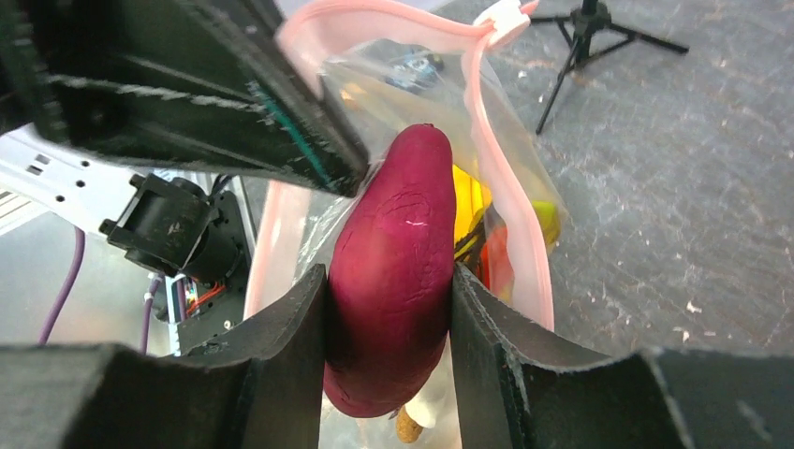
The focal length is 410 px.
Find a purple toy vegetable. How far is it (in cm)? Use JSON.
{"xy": [398, 234], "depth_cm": 12.0}
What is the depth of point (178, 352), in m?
0.448
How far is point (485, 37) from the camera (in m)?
0.131
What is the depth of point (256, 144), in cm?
11.8
